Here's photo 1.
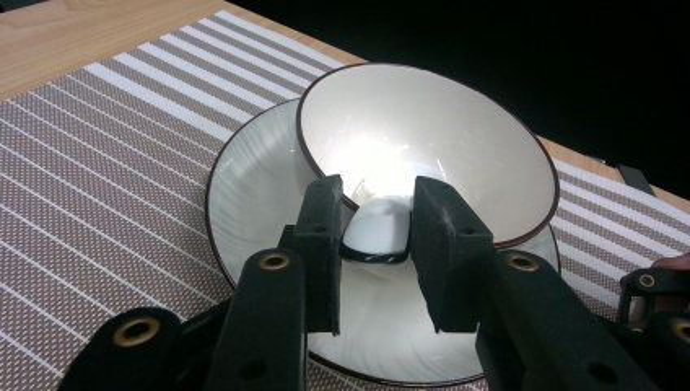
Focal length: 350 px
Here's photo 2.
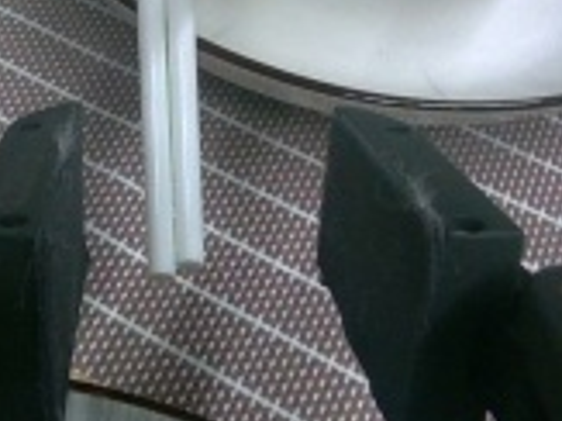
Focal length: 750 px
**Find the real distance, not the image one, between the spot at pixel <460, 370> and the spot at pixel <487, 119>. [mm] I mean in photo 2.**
My estimate is 73 mm.

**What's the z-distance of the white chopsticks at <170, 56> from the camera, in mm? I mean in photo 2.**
Somewhere near 115 mm.

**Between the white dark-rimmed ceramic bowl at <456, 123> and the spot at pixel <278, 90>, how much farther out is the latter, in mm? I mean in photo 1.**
It's 88 mm farther away.

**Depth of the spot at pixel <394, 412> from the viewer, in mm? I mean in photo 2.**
Roughly 86 mm.

